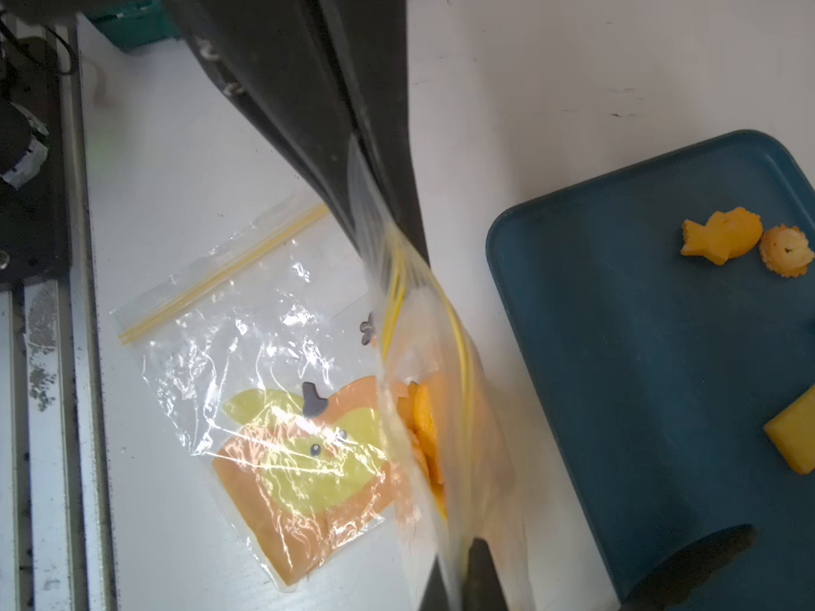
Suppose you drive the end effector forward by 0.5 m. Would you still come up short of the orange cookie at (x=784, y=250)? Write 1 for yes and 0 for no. 0
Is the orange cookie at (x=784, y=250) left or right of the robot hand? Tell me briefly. Looks like right.
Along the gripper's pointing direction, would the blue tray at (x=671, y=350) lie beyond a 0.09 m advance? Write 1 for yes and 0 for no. 1
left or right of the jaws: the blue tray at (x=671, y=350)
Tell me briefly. Confirmed: right.
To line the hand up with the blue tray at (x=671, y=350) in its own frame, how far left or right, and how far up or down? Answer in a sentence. It's 0.155 m right and 0.044 m down in the gripper's frame.
